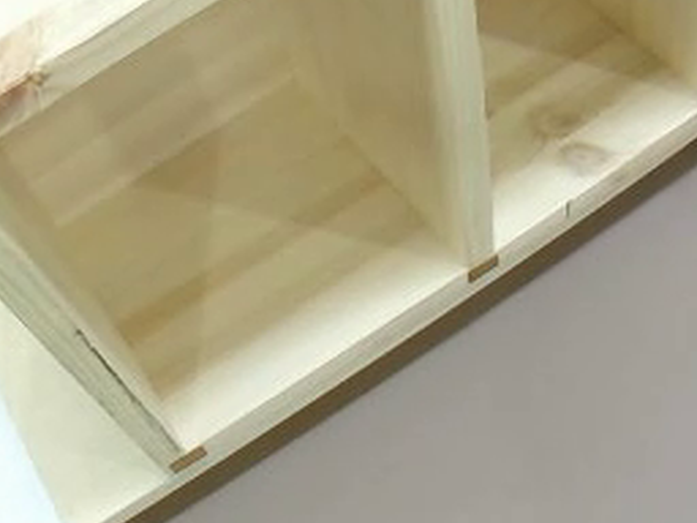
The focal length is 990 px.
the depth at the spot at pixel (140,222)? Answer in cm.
58.5 cm

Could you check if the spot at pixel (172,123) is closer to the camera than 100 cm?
yes

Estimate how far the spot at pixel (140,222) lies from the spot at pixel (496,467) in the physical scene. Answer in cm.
25.4 cm

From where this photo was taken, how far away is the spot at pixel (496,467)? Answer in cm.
54.6 cm

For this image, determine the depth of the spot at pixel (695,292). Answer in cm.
58.2 cm

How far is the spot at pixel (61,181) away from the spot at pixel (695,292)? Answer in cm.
39.0 cm

